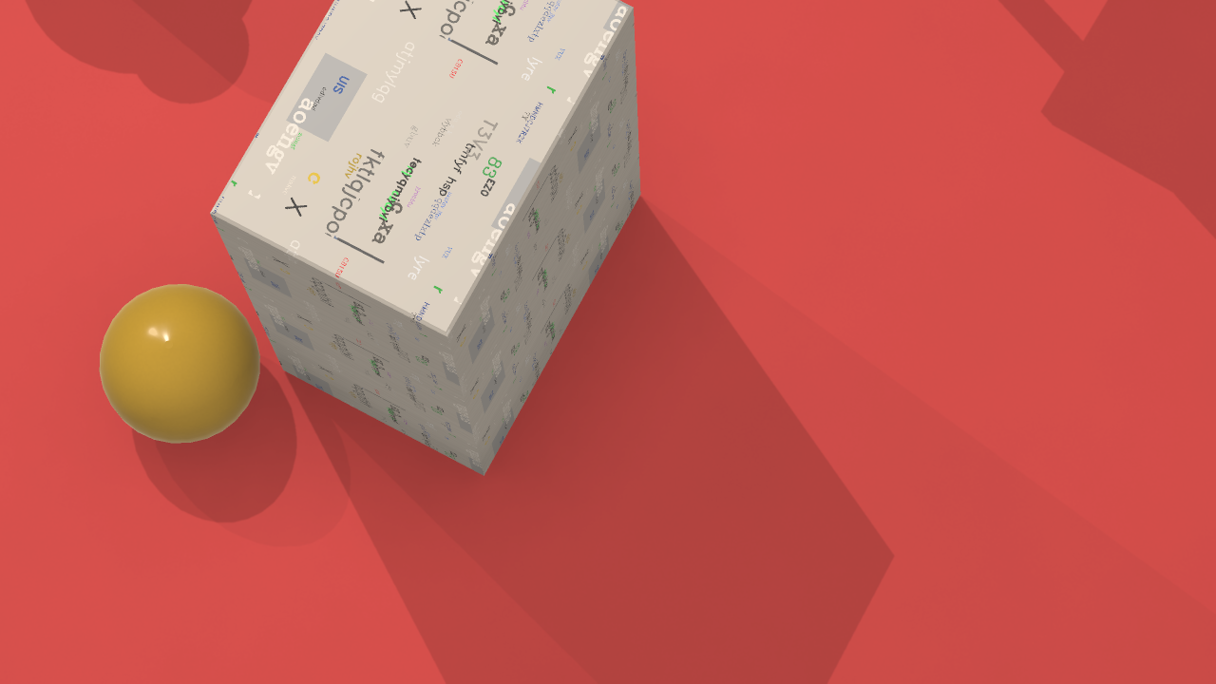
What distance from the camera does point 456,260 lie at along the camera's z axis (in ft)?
2.662

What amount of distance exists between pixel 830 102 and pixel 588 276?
86 millimetres

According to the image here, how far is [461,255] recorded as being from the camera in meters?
0.812

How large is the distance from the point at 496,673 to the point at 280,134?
193 millimetres

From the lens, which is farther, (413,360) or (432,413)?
(432,413)

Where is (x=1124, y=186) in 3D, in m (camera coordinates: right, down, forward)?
(0.143, -0.043, 0.976)

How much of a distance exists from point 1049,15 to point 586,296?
15.3cm

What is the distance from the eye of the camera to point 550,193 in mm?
843

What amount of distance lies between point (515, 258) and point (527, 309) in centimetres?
5.3

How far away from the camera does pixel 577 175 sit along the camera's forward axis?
0.866 m

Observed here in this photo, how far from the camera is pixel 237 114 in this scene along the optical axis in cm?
98.6

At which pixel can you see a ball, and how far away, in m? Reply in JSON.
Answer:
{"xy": [180, 363], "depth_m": 0.926}

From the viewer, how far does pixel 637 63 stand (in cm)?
98.8

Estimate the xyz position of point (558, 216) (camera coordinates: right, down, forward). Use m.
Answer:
(-0.012, -0.031, 0.869)

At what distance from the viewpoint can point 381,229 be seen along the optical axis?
0.814m

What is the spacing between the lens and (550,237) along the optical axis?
34.40 inches

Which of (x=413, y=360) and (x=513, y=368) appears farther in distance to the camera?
(x=513, y=368)

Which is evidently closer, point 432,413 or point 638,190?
point 432,413
